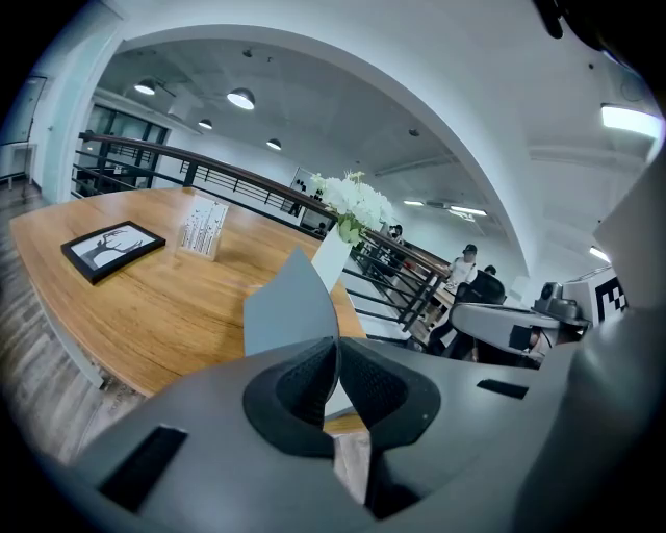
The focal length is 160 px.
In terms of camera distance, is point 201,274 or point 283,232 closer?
point 201,274

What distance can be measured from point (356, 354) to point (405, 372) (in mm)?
35

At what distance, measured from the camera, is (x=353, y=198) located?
9.95 inches

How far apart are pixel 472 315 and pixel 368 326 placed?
181.3 cm

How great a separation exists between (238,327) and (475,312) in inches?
12.23

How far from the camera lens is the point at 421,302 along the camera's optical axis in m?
1.698

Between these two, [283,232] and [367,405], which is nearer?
[367,405]

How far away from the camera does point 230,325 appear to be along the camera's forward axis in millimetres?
215

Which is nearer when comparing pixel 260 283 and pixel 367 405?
pixel 367 405

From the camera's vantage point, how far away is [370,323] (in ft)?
6.022

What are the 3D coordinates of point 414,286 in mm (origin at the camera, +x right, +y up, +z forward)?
(1189, -341, 2165)

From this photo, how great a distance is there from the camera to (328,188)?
0.255 m

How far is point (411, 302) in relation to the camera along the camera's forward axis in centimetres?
174.3

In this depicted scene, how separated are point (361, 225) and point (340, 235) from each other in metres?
0.051

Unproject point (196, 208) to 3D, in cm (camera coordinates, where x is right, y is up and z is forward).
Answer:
(-32.1, 12.8, 28.5)

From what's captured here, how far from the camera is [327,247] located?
0.335 meters

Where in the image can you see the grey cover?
[291, 307]

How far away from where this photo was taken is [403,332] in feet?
6.151
